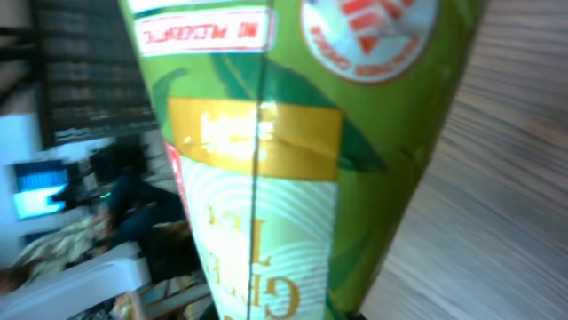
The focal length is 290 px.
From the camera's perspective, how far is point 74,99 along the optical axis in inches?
17.95

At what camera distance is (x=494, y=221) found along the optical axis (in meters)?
0.221

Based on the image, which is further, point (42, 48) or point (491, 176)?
point (42, 48)

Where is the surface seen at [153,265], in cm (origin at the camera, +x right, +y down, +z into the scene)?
(-20.5, 17.1, 46.0)

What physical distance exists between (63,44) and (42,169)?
2.499 m

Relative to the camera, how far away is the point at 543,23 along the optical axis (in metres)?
0.189

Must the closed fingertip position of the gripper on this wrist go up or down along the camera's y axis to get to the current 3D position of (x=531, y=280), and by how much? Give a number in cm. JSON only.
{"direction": "down", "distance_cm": 5.3}

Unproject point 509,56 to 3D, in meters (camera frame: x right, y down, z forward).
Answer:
(0.163, -0.073, 0.204)

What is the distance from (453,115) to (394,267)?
159 millimetres

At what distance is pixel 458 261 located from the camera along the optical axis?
0.801 feet

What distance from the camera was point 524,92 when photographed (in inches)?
7.87

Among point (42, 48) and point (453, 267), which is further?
point (42, 48)

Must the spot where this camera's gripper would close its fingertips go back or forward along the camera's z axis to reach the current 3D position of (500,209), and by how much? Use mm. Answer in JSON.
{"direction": "forward", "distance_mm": 123}

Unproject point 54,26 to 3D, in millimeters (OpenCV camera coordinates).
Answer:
(-329, -192, 414)

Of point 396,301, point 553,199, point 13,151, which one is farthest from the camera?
point 13,151

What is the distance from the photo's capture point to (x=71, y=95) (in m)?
0.453

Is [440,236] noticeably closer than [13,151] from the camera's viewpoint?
Yes

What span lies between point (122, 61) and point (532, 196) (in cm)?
57.1

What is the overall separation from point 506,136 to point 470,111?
0.101 ft

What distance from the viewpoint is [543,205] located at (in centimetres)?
19.8

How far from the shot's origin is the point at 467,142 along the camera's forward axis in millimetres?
230

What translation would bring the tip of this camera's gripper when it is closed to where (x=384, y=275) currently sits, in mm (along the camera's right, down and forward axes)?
(109, 88, 208)

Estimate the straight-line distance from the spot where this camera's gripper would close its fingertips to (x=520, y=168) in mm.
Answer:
207

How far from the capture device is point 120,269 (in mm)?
435

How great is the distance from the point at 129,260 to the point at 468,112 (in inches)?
18.65

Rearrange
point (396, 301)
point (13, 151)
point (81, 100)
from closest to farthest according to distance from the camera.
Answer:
point (396, 301), point (81, 100), point (13, 151)

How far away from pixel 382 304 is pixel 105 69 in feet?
1.750
